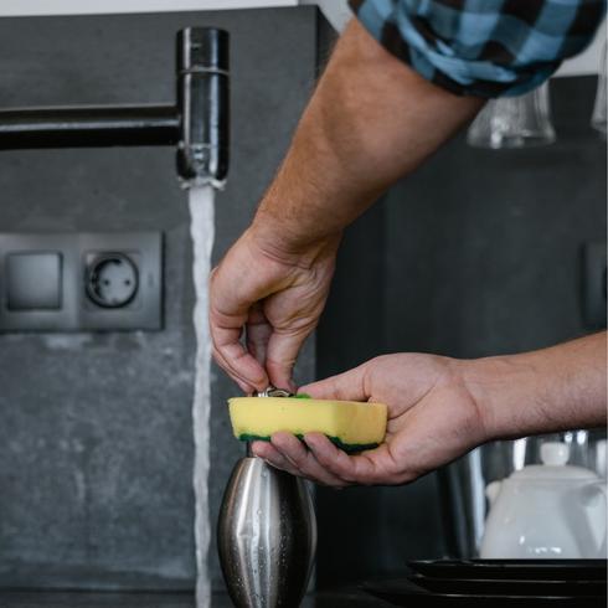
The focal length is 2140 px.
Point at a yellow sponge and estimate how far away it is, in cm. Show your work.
Position in the image: (309, 420)
Endpoints: (230, 413), (385, 426)
Size in pixels = √((385 − 230)² + (426 − 413)²) = 156 px
True size ≈ 10.3 cm
Depth = focal length × true size ÷ size in pixels = 2140 × 10.3 ÷ 156 = 141.3 cm
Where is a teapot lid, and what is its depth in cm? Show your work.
Position in the image: (554, 465)
Endpoints: (516, 470), (594, 473)
Size in pixels = √((594 − 516)² + (473 − 470)²) = 78 px
True size ≈ 6.7 cm
Depth = focal length × true size ÷ size in pixels = 2140 × 6.7 ÷ 78 = 183.8 cm
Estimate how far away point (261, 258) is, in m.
1.47
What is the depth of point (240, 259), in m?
1.48
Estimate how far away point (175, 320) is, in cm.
196.4
